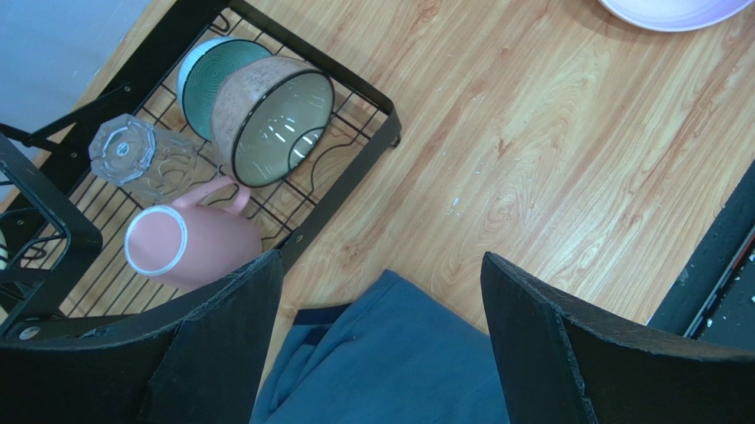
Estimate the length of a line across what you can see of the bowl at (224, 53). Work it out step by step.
Real size ≈ 9.1 cm
Opposite edges: (185, 116), (240, 38)
Size in the image = √((240 - 185)² + (116 - 38)²) = 95 px
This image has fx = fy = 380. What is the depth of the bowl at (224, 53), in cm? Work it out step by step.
Distance from the camera = focal length · real size / size in the image = 380 · 9.1 / 95 = 36.4 cm
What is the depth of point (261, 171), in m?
0.38
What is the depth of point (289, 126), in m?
0.39
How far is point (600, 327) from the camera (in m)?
0.08
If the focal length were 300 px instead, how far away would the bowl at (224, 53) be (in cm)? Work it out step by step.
Distance from the camera = focal length · real size / size in the image = 300 · 9.1 / 95 = 28.7 cm
